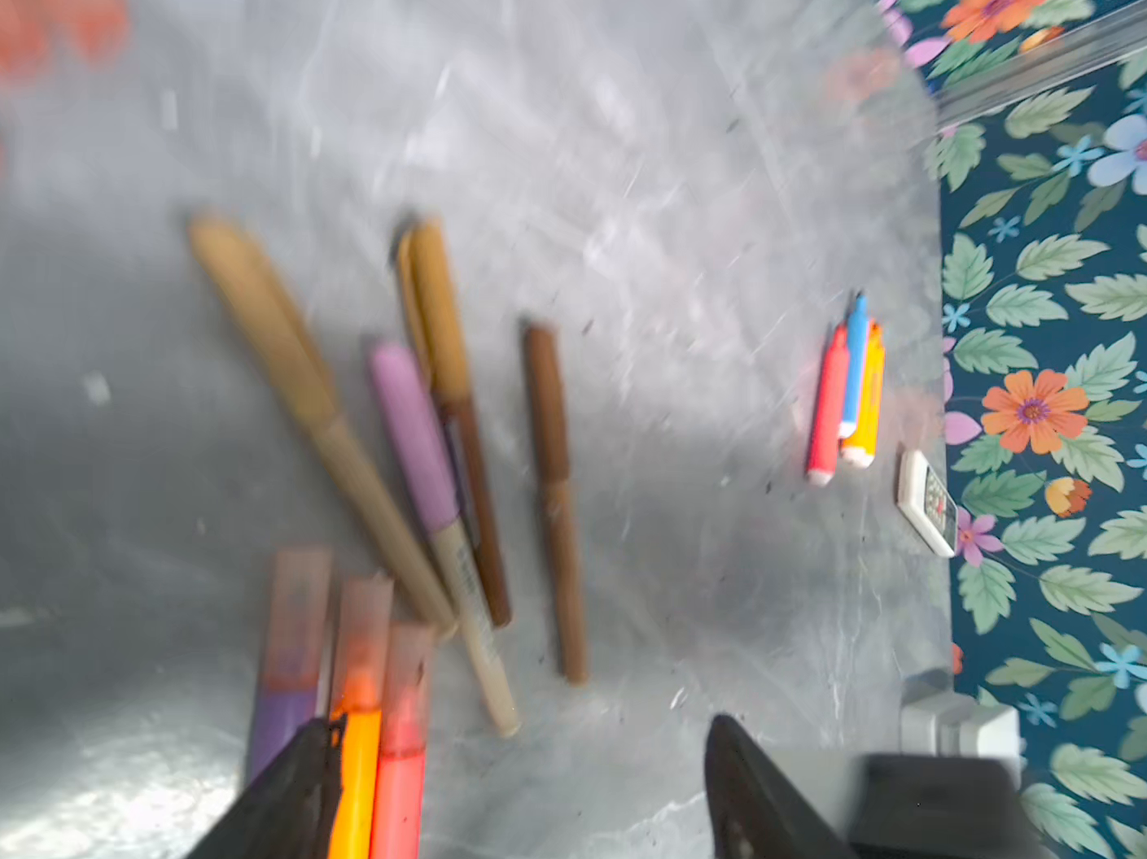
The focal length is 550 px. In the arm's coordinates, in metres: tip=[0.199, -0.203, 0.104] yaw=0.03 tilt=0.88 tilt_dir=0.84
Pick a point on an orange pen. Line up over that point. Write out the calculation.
Orange pen: pixel (369, 592)
Going straight down, the gripper lands at: (329, 658)
Error right in the image ~ 0.014 m
Error up in the image ~ 0.017 m
Image right, in the arm's axes = (cos(yaw), sin(yaw)) = (cos(0.03), sin(0.03)) = (1.000, 0.030)
Image up, in the arm's axes = (-sin(yaw), cos(yaw)) = (-0.030, 1.000)
Move = error right * image right + error up * image up = 0.014 * (1.000, 0.030) + 0.017 * (-0.030, 1.000) = (0.013, 0.017) m
Goal = tip + move = (0.199, -0.203) + (0.013, 0.017) = (0.212, -0.186) m
Length of the move = sqrt(0.013**2 + 0.017**2) = 0.021 m
Lined up to begin with (within 0.02 m)? 0.021 >= 0.02, so no
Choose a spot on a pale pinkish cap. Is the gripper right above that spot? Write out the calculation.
Pale pinkish cap: pixel (396, 379)
Going straight down, the gripper lands at: (329, 658)
Error right in the image ~ 0.017 m
Error up in the image ~ 0.080 m
Image right, in the arm's axes = (cos(yaw), sin(yaw)) = (cos(0.03), sin(0.03)) = (1.000, 0.030)
Image up, in the arm's axes = (-sin(yaw), cos(yaw)) = (-0.030, 1.000)
Move = error right * image right + error up * image up = 0.017 * (1.000, 0.030) + 0.080 * (-0.030, 1.000) = (0.015, 0.081) m
Goal = tip + move = (0.199, -0.203) + (0.015, 0.081) = (0.214, -0.122) m
Length of the move = sqrt(0.015**2 + 0.081**2) = 0.082 m
Lined up (within 0.02 m)? 0.082 >= 0.02, so no
